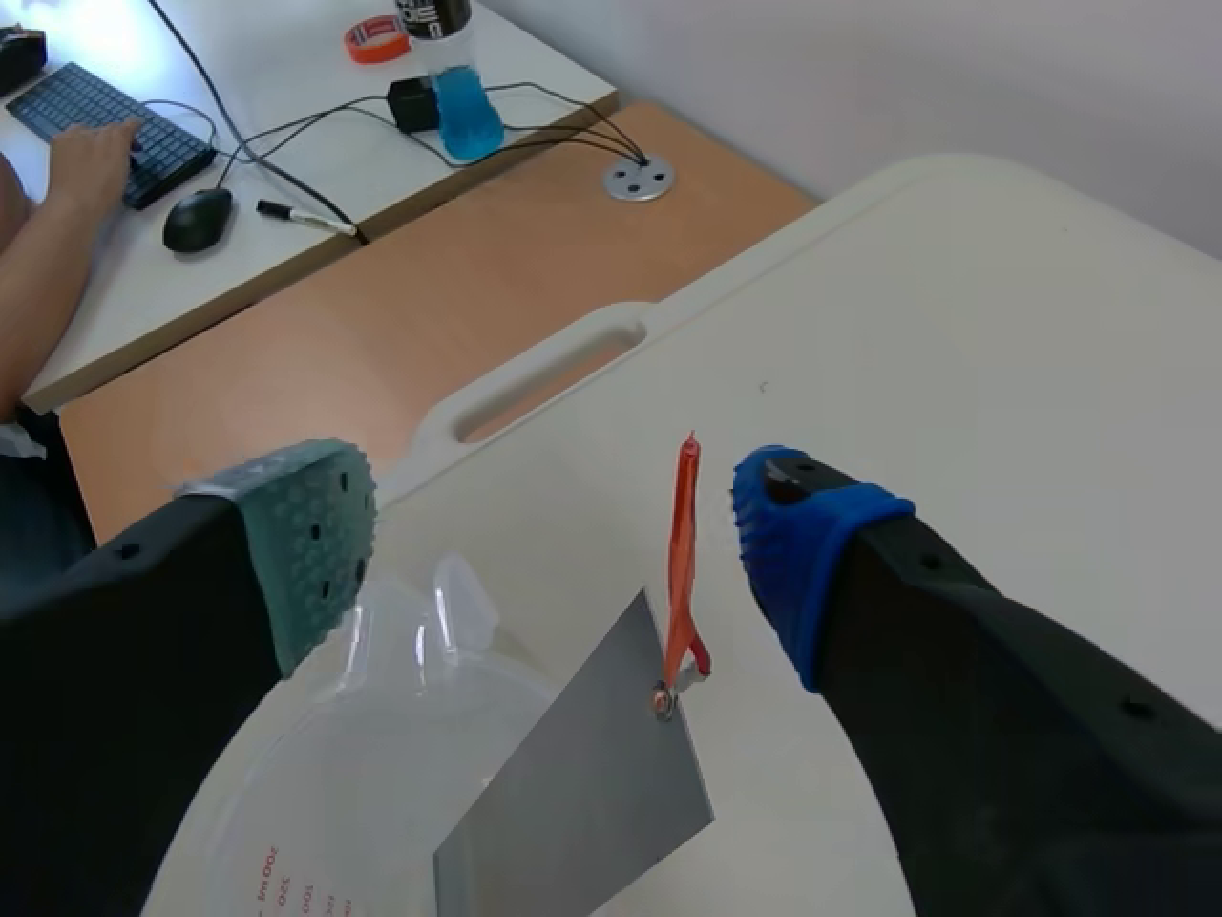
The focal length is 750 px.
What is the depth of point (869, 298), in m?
0.35
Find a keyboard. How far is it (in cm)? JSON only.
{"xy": [69, 96], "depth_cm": 101.0}
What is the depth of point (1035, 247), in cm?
35.9
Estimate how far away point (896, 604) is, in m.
0.10
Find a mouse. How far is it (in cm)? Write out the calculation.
Pixel: (197, 220)
Edges: (165, 221), (228, 221)
Span in the image = 228 - 165 = 63 px
Physical span: about 6.4 cm
Depth = focal length * physical span / span in the image = 750 * 6.4 / 63 = 76.2 cm
